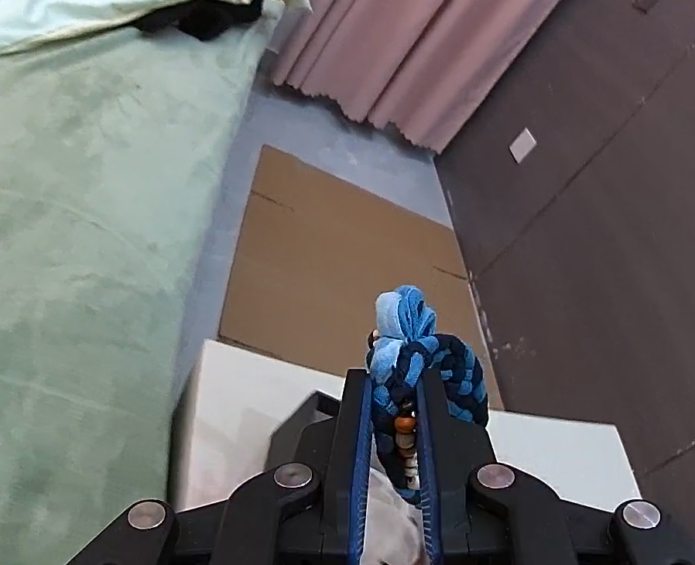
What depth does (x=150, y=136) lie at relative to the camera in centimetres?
39.4

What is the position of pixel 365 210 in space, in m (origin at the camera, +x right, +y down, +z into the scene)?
(0.051, -0.207, 1.358)

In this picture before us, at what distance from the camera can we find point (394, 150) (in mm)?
1734

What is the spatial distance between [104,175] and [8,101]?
0.128 m

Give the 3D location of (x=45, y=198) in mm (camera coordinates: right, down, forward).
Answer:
(-217, -56, 287)

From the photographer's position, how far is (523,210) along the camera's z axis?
126.4 centimetres

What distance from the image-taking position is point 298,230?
115.4 cm

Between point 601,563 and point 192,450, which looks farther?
point 192,450

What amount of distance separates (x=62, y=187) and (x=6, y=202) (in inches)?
1.87

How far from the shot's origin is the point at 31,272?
24.9 centimetres

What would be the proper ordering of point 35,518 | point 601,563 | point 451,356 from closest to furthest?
point 601,563 → point 451,356 → point 35,518

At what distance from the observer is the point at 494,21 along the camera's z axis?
1.355m

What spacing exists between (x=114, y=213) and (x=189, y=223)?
64 millimetres

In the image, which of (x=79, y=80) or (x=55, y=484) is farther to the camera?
(x=79, y=80)

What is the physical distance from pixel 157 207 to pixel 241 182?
0.842 metres

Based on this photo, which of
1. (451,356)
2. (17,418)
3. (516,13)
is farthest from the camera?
(516,13)

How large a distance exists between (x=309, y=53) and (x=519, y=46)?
0.730 m

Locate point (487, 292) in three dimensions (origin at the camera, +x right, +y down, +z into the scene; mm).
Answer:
(390, 31, 1289)

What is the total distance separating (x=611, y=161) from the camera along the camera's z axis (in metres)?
1.008

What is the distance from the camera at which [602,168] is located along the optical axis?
102.6 centimetres

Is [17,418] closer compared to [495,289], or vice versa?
[17,418]

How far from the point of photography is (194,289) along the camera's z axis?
0.340 meters

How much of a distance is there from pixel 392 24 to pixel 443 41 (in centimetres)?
18.2
